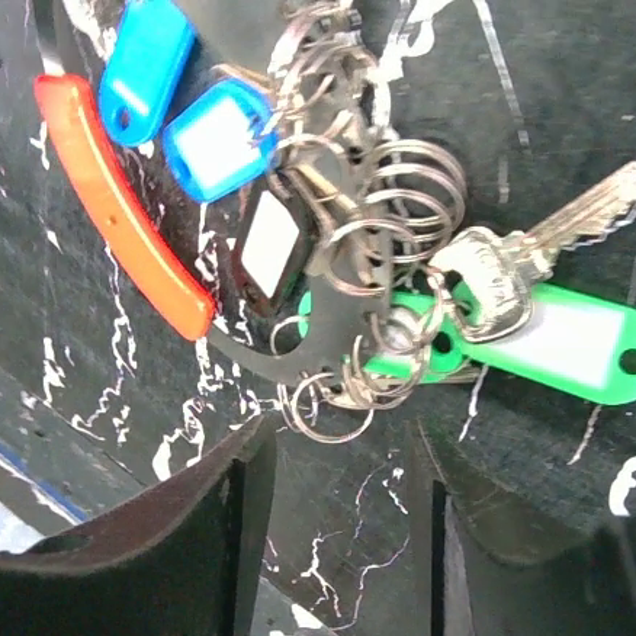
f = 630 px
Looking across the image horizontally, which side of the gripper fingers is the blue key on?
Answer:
left
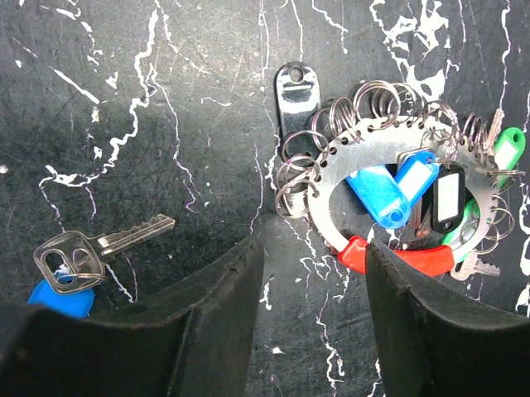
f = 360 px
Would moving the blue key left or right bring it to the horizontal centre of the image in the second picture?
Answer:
left
